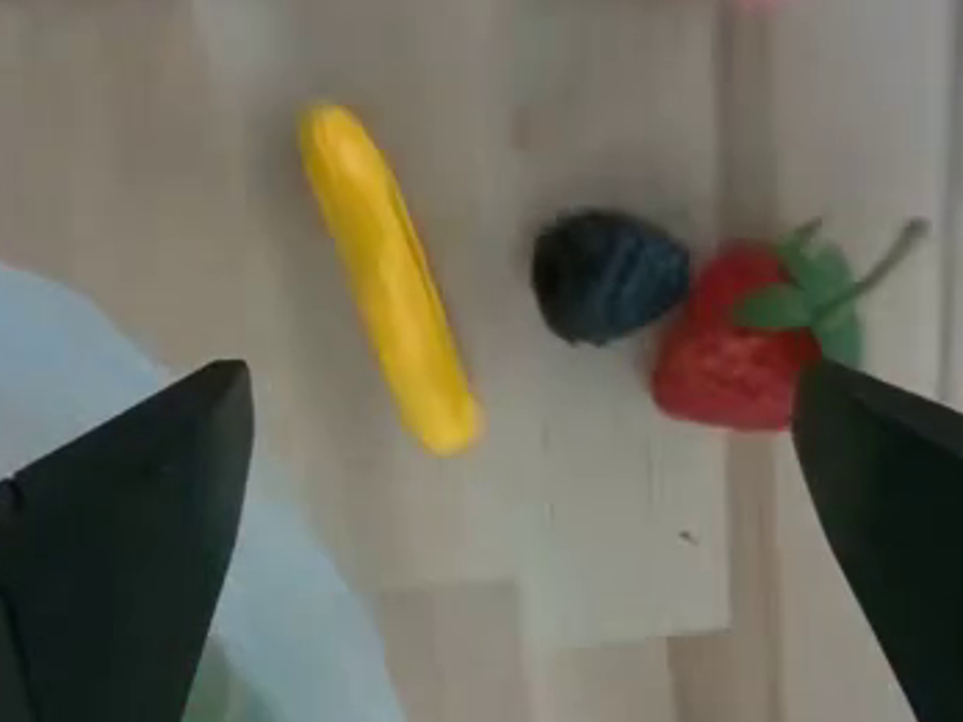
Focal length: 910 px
Q: If the gripper moves left in the camera's view, relative to the strawberry at (745, 338) is it heading away from it or toward it?
A: away from it
Q: Which half of the frame is the worse place to drop a tool that must not touch the strawberry at (745, 338), right or left?
A: right
